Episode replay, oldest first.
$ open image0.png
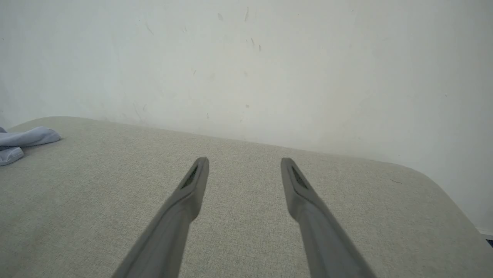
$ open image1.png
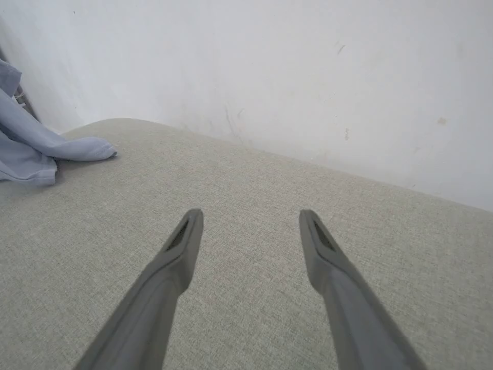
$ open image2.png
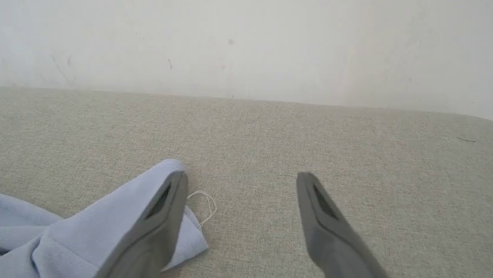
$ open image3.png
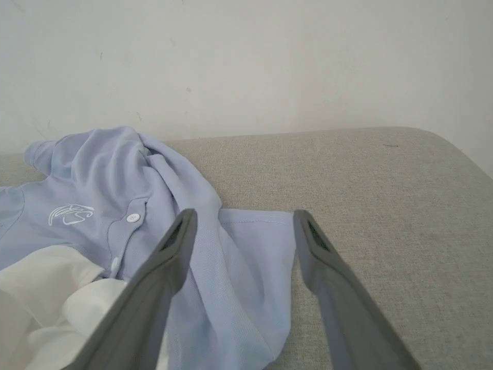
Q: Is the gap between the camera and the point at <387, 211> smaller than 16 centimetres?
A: No
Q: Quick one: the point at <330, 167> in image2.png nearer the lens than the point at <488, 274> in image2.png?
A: No
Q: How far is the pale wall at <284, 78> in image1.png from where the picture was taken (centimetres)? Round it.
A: 43
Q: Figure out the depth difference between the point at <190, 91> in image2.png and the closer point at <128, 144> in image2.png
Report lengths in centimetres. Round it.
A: 26
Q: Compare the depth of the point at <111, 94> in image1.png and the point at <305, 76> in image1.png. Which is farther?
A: point at <111, 94> in image1.png
